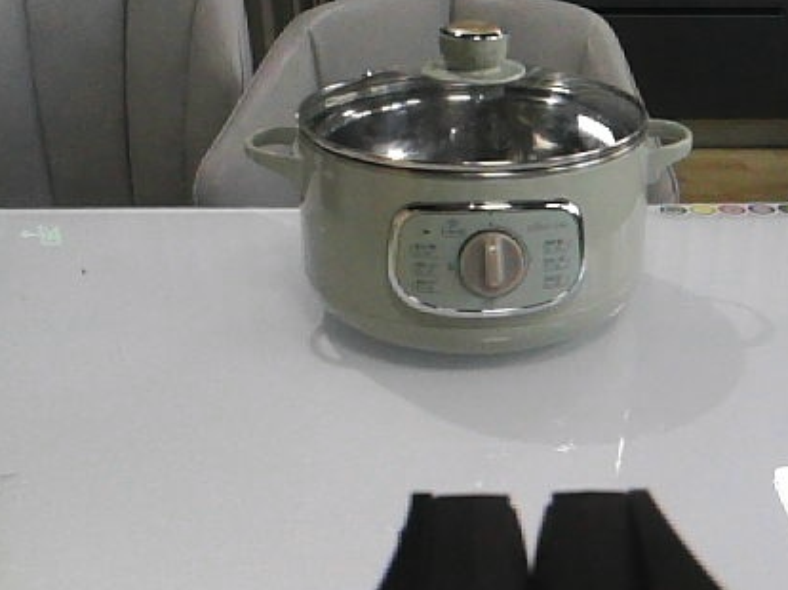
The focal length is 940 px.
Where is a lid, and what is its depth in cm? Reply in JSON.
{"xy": [547, 120], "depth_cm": 60.7}
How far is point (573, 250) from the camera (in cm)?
58.1
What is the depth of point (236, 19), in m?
1.355
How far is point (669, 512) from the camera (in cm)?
49.5
